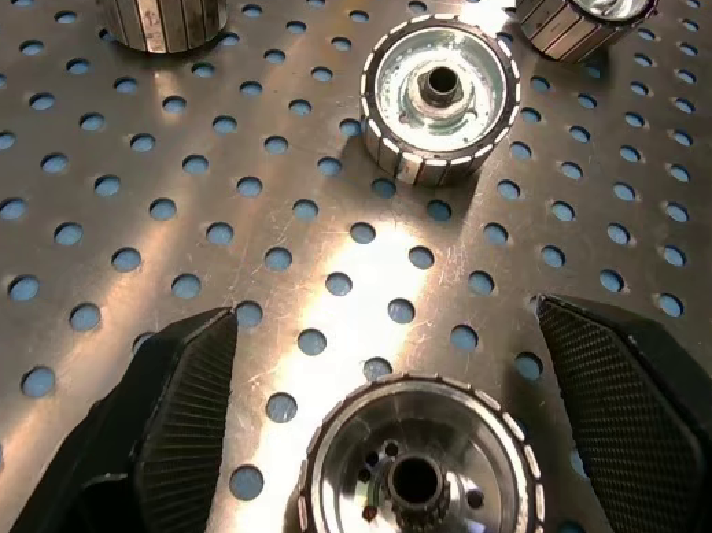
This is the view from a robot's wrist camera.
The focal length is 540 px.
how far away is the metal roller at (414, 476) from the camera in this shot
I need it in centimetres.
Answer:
About 9 centimetres
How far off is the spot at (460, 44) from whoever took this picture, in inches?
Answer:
About 5 inches
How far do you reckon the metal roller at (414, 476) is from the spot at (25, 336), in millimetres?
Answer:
About 83 millimetres
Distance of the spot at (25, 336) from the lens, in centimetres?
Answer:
About 11 centimetres
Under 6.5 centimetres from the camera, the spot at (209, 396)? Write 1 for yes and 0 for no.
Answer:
0
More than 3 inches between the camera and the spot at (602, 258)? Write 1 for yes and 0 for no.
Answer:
1
